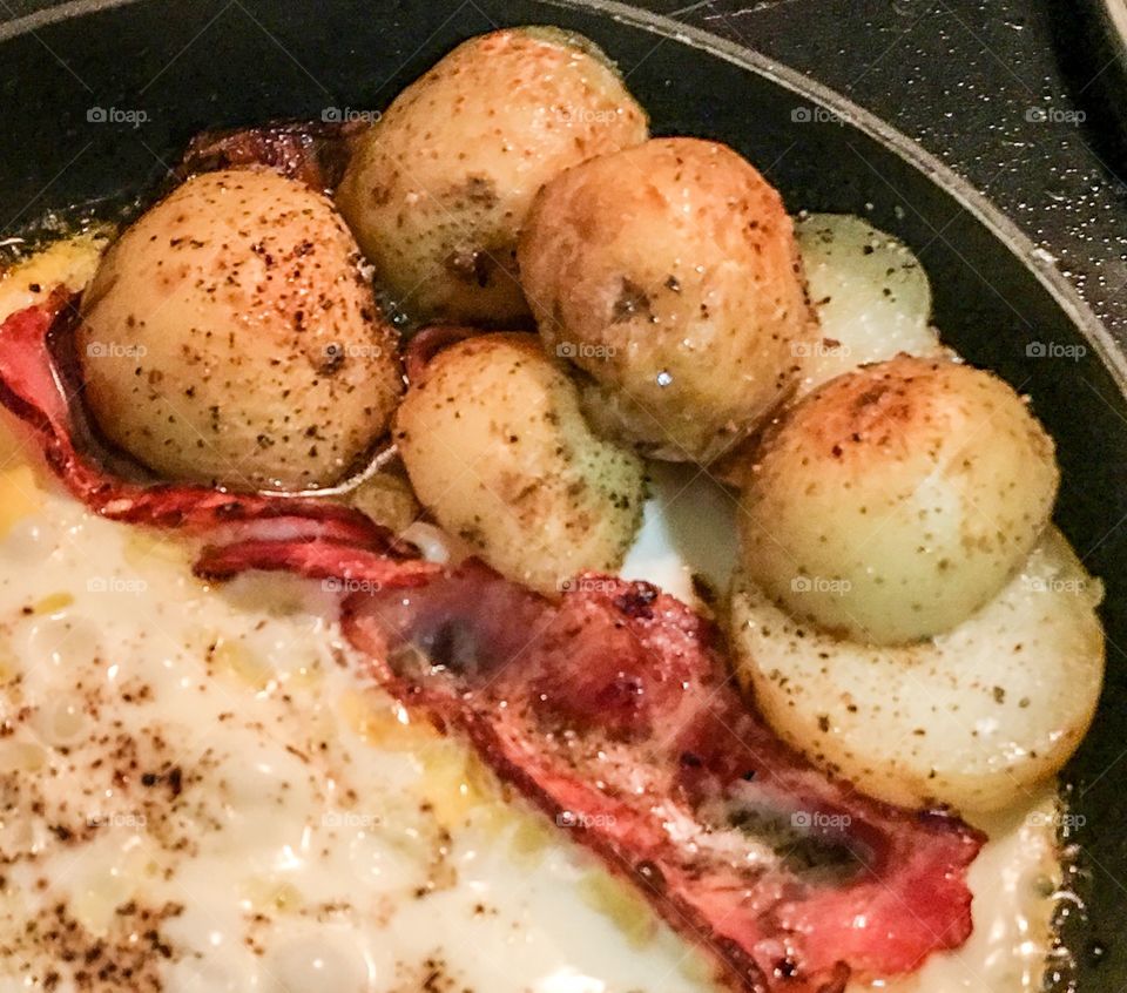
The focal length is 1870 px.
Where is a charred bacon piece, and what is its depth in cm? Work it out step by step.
Location: (277, 150)
Endpoints: (186, 153), (350, 148)
Span in the image = sqrt((350 - 186)**2 + (153 - 148)**2) = 164 px
Real span ~ 2.7 cm
Depth = focal length * real span / span in the image = 1870 * 2.7 / 164 = 30.8 cm
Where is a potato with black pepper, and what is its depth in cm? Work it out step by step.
Location: (670, 294)
Endpoints: (612, 155), (731, 444)
Span in the image = sqrt((731 - 612)**2 + (444 - 155)**2) = 313 px
Real span ~ 4.2 cm
Depth = focal length * real span / span in the image = 1870 * 4.2 / 313 = 25.1 cm
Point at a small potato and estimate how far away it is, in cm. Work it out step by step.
Location: (939, 689)
Endpoints: (756, 703), (1101, 675)
Span in the image = sqrt((1101 - 756)**2 + (703 - 675)**2) = 346 px
Real span ~ 4.7 cm
Depth = focal length * real span / span in the image = 1870 * 4.7 / 346 = 25.4 cm
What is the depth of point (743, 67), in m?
0.285
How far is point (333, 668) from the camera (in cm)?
25.9
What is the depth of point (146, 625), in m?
0.259
